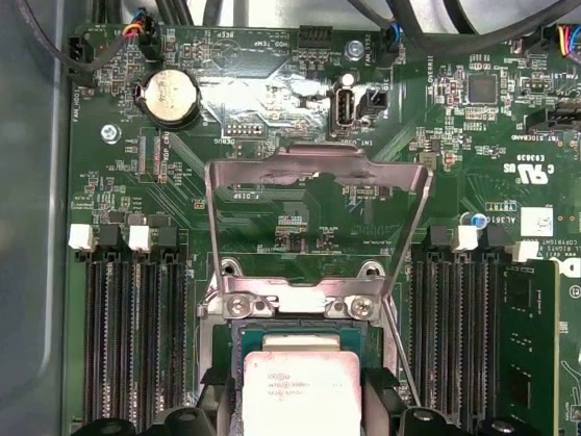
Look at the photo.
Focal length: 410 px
- The surface at 11,168 or the surface at 193,386: which one is farther away from the camera?
- The surface at 193,386
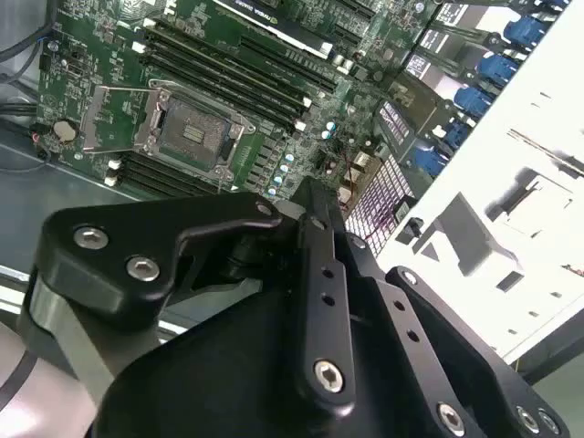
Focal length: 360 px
- The surface at 441,375 or the surface at 577,297: which one is farther away from the camera?
- The surface at 577,297
